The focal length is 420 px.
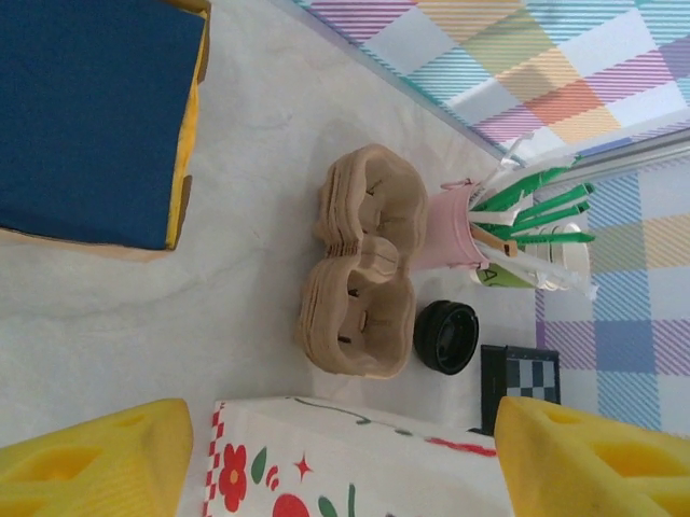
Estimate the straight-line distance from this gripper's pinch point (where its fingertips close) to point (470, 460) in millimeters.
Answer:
117

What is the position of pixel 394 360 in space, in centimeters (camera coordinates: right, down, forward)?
(5.1, 9.4, 39.4)

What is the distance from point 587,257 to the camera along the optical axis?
1.896ft

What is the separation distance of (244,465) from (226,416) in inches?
1.80

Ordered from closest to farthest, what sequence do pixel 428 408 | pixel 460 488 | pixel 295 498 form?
1. pixel 460 488
2. pixel 295 498
3. pixel 428 408

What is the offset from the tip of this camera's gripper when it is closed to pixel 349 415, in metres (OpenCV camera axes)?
(0.006, 0.066, 0.182)

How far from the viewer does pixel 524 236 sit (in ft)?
1.595

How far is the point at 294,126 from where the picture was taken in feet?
1.472

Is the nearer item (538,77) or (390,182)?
(390,182)

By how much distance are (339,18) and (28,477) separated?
559 mm

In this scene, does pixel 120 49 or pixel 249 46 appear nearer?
pixel 120 49

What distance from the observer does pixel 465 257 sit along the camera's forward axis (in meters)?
0.466

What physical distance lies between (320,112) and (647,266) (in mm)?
629

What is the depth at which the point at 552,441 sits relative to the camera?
70 millimetres

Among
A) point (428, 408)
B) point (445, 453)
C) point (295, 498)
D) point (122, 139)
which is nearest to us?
point (445, 453)

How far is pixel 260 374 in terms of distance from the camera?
1.265 ft

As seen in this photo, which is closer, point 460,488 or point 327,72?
point 460,488

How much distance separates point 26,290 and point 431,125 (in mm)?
534

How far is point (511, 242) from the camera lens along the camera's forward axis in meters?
0.368

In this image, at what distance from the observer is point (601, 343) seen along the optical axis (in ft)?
2.459

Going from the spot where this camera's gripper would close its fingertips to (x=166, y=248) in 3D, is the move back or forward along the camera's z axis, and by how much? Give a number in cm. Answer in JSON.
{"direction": "forward", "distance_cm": 19.8}

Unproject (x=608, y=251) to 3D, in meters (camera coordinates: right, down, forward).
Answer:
(0.496, -0.015, 0.771)

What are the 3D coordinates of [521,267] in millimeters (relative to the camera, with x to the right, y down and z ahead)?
(188, 8, 434)

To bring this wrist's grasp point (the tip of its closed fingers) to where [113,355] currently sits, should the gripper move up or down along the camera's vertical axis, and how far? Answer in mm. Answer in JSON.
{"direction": "down", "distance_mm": 35}

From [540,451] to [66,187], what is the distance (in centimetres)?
29.8

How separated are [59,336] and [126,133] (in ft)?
0.489

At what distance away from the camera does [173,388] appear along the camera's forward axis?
13.12 inches
